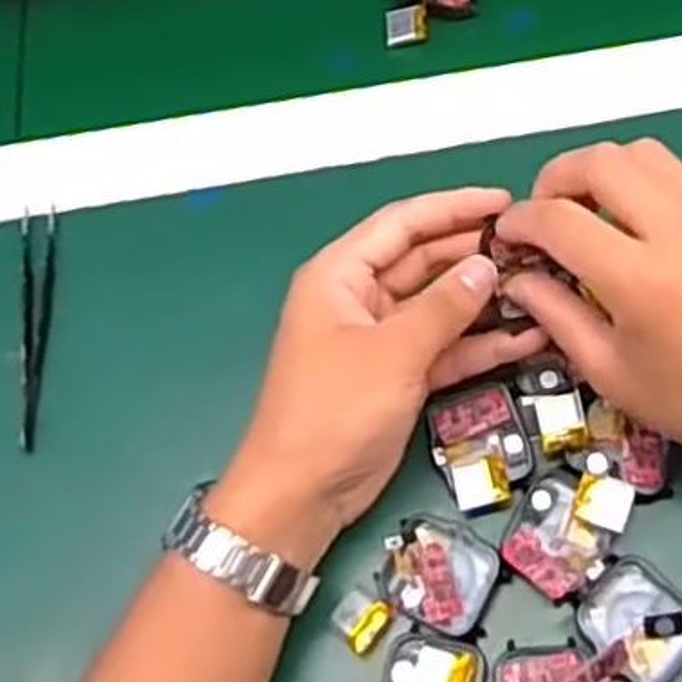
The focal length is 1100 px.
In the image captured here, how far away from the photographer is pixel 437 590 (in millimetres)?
432

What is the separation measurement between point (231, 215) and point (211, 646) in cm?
22.0

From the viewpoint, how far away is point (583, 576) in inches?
16.51

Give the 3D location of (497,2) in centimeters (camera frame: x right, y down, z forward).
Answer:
(7.8, -17.1, 53.5)

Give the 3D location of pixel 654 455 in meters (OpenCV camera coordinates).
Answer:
(0.126, 0.046, 0.436)

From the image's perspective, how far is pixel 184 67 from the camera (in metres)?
0.827

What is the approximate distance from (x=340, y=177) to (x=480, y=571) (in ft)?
0.680

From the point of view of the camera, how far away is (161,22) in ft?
2.678

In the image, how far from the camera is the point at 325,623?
440 mm

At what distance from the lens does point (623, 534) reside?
16.98 inches

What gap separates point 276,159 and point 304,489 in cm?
25.3

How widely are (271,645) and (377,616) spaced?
0.161ft

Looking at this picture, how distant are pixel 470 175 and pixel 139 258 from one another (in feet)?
0.527

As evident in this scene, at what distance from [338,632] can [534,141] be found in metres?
0.241

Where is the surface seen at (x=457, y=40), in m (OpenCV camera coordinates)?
(0.058, -0.151, 0.537)

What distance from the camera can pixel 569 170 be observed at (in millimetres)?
386

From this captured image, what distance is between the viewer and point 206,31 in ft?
2.727

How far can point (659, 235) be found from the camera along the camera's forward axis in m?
0.361
